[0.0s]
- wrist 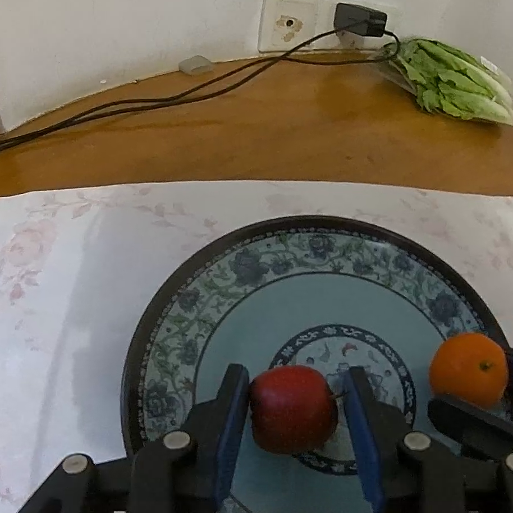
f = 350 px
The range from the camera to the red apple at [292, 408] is 10.4 cm.
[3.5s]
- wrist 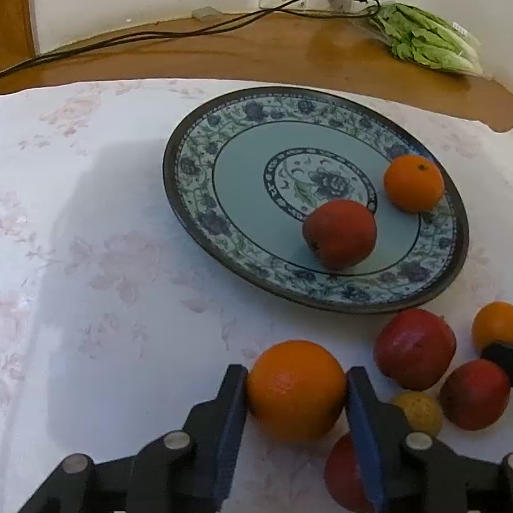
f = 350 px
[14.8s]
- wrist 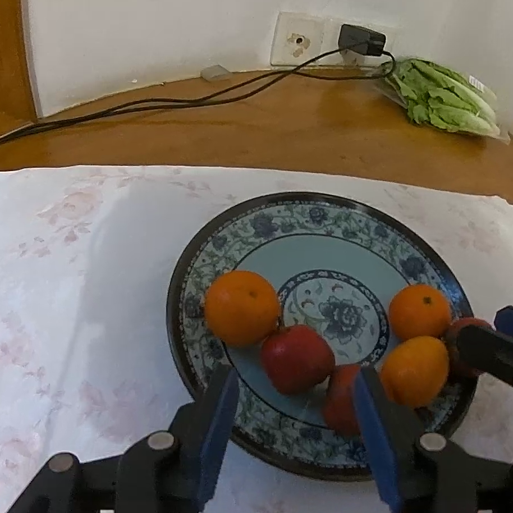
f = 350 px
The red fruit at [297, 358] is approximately 3.0 cm in width.
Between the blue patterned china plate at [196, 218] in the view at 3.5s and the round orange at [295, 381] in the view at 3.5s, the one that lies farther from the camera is the blue patterned china plate.
